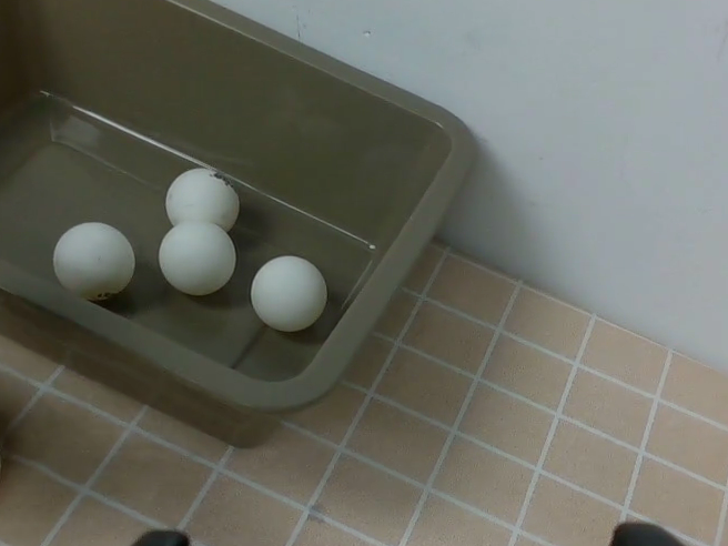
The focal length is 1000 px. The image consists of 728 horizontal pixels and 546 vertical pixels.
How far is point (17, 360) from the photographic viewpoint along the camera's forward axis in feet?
1.661

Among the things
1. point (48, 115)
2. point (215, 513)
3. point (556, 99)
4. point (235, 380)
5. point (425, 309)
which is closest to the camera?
point (235, 380)

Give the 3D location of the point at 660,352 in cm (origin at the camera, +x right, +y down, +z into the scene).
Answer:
(17.4, 4.7, 58.8)

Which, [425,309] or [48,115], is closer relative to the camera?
[425,309]

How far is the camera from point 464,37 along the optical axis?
1.747 ft

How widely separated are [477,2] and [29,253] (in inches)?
10.80

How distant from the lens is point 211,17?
57.1cm

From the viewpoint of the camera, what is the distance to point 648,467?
529 millimetres

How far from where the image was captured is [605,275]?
587mm

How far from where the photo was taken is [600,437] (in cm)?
53.7

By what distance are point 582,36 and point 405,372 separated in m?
0.194

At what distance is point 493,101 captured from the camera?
21.62 inches

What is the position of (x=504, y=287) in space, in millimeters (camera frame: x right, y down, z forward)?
(84, 9, 602)

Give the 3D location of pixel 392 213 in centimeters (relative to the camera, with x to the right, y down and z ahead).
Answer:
(1.7, -3.4, 58.9)

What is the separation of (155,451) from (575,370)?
238mm

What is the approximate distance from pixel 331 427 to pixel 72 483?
0.129m

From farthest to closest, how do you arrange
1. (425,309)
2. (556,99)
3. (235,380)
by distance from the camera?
1. (425,309)
2. (556,99)
3. (235,380)

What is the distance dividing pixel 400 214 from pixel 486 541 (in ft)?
0.627

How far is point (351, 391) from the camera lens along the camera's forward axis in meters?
0.529

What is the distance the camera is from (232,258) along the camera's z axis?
55.1 centimetres

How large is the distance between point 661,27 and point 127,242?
0.957 ft

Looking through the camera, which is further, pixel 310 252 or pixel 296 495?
pixel 310 252
